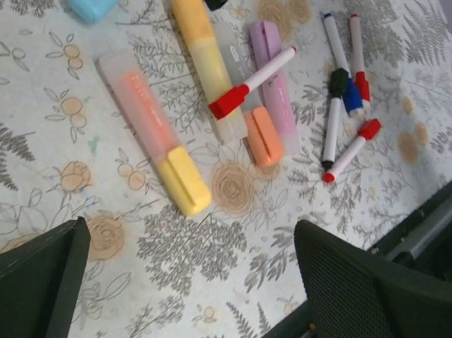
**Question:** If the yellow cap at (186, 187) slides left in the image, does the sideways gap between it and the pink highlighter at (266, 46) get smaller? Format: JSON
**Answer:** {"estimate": "no"}

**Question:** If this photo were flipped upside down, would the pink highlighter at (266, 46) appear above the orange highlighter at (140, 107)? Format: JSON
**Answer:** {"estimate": "no"}

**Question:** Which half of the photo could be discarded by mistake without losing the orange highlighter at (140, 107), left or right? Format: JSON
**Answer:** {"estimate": "right"}

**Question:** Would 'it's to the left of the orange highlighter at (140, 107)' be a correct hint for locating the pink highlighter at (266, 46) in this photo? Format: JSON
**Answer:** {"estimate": "no"}

